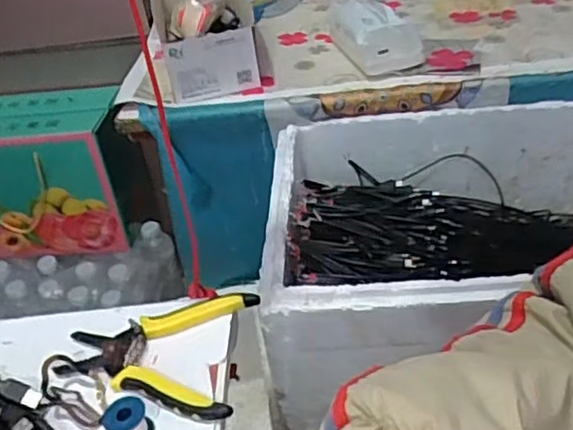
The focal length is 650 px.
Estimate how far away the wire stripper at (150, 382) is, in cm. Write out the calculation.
Edge pixels: (49, 368), (260, 300)
Physical size ≈ 18.3 cm
Apparent size = sqrt((260 - 49)^2 + (368 - 300)^2) = 222 px
Depth = focal length * physical size / apparent size = 650 * 18.3 / 222 = 53.6 cm
